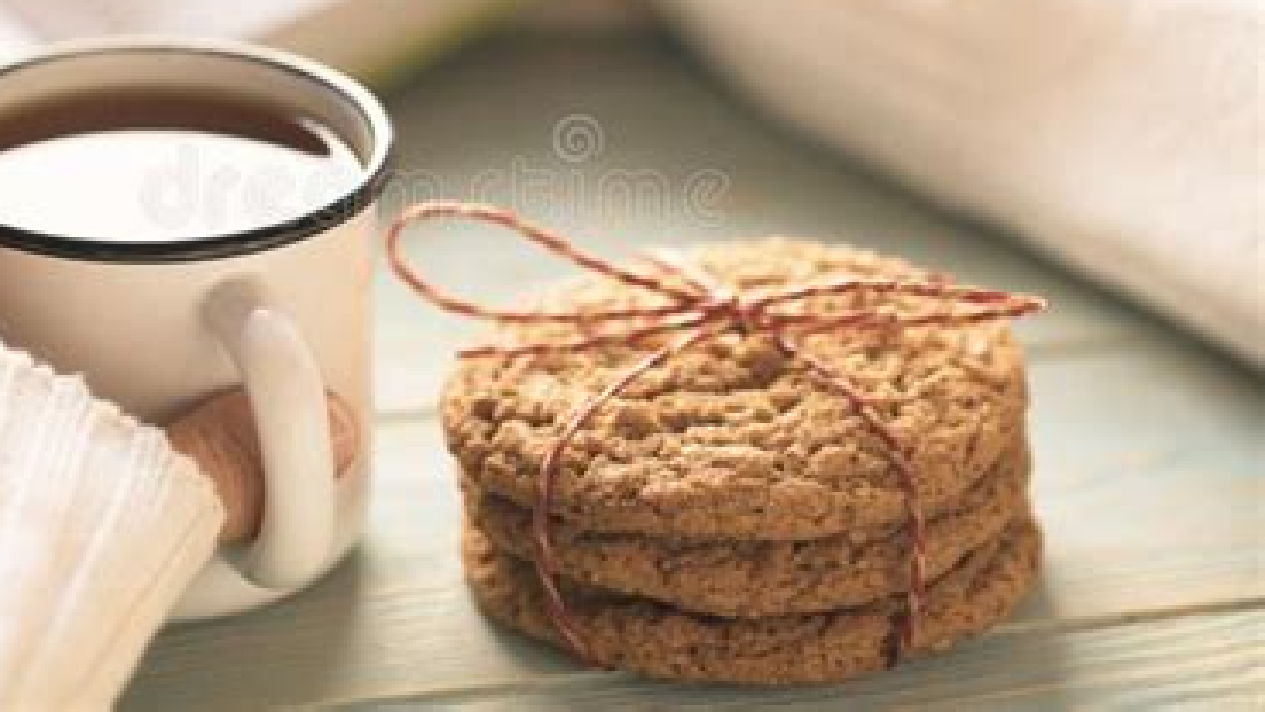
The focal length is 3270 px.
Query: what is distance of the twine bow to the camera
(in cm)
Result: 47 centimeters
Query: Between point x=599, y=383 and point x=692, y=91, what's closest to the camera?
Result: point x=599, y=383
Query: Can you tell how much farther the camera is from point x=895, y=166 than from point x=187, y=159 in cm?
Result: 13 centimeters
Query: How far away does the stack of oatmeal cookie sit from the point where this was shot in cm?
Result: 44 centimeters
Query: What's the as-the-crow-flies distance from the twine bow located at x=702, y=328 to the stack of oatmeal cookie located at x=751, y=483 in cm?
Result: 4 centimeters
